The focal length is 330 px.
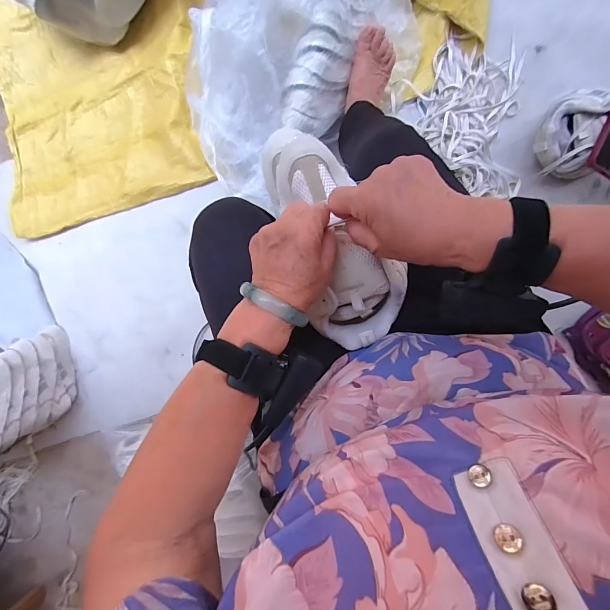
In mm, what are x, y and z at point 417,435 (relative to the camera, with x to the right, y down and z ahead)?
(74, 86, 218)

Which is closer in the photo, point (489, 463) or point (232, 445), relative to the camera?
point (489, 463)

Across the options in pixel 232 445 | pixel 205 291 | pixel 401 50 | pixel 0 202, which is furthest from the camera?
pixel 0 202

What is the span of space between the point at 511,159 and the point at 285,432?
0.747m

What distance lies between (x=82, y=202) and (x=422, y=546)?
3.306ft

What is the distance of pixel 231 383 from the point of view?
25.1 cm

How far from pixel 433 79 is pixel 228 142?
1.613ft

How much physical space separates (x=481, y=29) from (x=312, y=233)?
762mm

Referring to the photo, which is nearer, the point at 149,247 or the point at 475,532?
the point at 475,532

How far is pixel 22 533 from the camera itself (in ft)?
3.051

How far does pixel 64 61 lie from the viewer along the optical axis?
34.46 inches

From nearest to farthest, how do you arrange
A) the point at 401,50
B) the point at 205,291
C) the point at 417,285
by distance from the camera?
1. the point at 417,285
2. the point at 205,291
3. the point at 401,50

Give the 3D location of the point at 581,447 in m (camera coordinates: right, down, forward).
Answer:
(0.154, 0.079, 0.183)

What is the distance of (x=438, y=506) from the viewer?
0.188 metres

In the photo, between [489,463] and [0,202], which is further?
[0,202]

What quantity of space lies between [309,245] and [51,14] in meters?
1.070

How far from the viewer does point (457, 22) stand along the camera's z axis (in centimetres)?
71.1

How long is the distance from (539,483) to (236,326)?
217 millimetres

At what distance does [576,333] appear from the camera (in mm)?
701

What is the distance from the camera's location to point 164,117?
82.8 cm

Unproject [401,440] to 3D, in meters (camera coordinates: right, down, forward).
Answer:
(0.064, 0.090, 0.218)

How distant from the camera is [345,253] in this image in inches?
13.32

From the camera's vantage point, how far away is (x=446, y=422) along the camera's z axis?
21.5 cm
